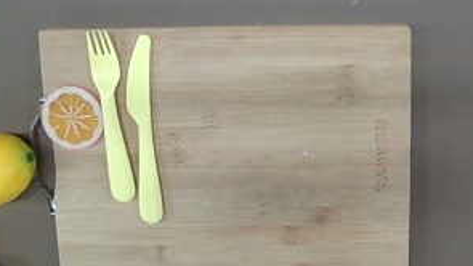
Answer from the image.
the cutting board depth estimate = 558 mm.
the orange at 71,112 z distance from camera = 555 mm.
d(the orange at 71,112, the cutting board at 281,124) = 188 mm.
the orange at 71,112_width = 54 mm.
